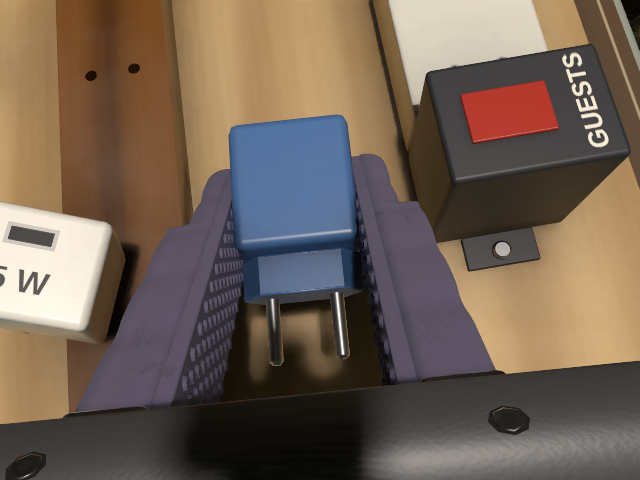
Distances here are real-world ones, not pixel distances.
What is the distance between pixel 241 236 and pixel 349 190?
33 mm

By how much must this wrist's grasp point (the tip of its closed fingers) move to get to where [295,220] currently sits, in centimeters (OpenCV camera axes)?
(0.0, 1.0, -3.9)

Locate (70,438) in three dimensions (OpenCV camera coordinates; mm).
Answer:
(-32, 25, 77)

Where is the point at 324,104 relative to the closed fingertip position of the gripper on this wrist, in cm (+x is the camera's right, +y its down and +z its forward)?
(0.9, -4.7, 6.8)

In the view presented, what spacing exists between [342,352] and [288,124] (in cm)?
6.8

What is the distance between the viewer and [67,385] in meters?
0.244

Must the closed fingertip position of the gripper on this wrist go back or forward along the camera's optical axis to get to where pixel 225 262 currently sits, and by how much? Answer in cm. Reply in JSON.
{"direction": "back", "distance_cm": 5.1}

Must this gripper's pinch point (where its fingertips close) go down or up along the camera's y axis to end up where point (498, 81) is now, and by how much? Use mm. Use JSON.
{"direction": "up", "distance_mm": 37}

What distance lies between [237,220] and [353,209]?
0.033 meters

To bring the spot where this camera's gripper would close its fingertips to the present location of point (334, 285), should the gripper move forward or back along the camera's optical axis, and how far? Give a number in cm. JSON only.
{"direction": "back", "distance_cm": 3.8}

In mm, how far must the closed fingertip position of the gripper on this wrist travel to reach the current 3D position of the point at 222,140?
81

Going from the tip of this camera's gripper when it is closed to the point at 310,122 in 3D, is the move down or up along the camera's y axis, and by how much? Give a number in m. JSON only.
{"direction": "up", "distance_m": 0.019}

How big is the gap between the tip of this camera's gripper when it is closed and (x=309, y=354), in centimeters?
7.1

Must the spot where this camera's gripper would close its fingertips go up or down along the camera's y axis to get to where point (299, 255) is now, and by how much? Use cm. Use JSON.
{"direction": "down", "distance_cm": 2.0}

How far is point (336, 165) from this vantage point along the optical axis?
172mm

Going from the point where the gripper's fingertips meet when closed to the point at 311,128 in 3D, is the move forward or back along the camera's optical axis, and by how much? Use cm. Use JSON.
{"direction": "back", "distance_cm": 3.1}

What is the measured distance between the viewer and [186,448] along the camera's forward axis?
73 mm

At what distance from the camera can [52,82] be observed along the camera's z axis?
287mm

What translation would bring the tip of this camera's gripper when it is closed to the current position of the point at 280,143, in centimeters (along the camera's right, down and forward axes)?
(-0.4, -1.3, -3.2)

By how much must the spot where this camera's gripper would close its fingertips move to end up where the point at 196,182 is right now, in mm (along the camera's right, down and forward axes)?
(-48, -10, 60)
